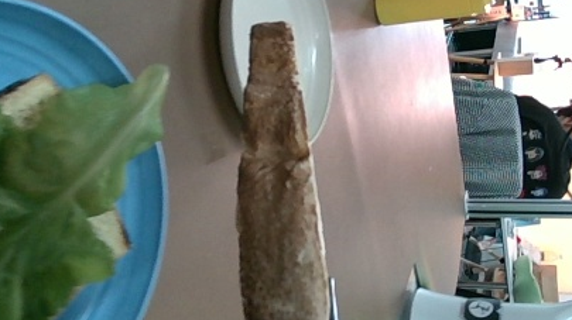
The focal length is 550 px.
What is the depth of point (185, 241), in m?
0.381
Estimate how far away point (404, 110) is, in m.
1.004
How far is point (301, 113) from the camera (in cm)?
14.0
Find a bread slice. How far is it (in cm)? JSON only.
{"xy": [280, 223], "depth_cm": 12.1}
